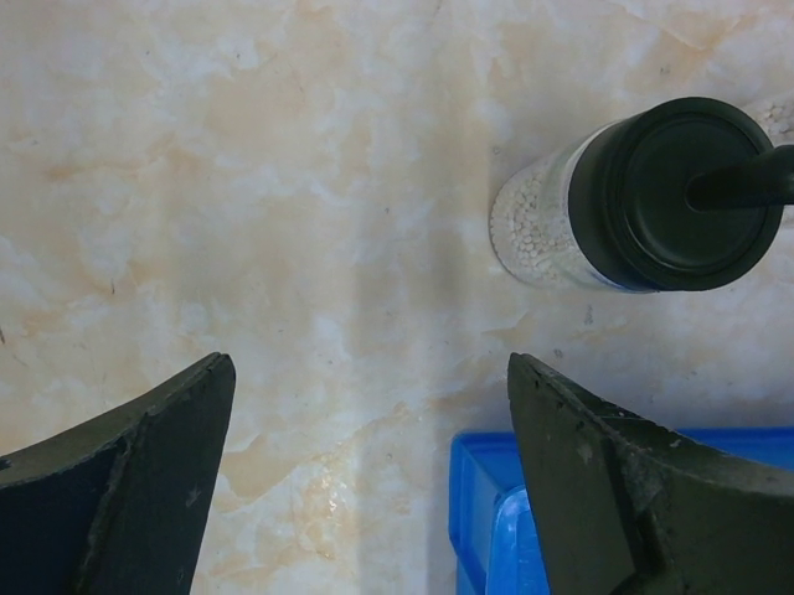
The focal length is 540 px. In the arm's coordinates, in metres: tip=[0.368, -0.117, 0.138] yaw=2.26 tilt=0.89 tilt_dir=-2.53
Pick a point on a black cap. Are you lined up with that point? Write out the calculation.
Black cap: pixel (664, 247)
Going straight down, the gripper lands at: (343, 340)
Error right in the image ≈ 0.093 m
Error up in the image ≈ 0.035 m
Image right, in the arm's axes = (cos(yaw), sin(yaw)) = (cos(2.26), sin(2.26)) = (-0.636, 0.772)
Image up, in the arm's axes = (-sin(yaw), cos(yaw)) = (-0.772, -0.636)
Move = error right × image right + error up × image up = 0.093 × (-0.636, 0.772) + 0.035 × (-0.772, -0.636) = (-0.086, 0.050) m
New position = tip + move = (0.368, -0.117) + (-0.086, 0.050) = (0.282, -0.067) m
Length of the move = √((-0.086)² + 0.050²) = 0.099 m
Lined up (within 0.02 m)? 0.099 ≥ 0.02, so no
